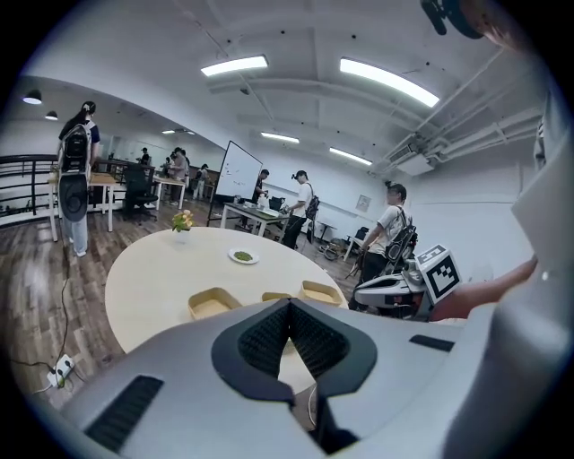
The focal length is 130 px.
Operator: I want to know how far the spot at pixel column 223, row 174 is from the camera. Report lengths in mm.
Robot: ~2075 mm
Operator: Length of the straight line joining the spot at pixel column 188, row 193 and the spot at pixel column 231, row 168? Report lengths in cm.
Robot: ~359.4 cm
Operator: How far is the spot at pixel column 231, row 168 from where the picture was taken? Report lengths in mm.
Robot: ~2200 mm
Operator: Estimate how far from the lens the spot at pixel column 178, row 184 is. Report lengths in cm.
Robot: ~299.6 cm
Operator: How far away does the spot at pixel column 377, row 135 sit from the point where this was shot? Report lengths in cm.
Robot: ~267.3 cm
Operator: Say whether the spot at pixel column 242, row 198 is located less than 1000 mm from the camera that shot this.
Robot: no
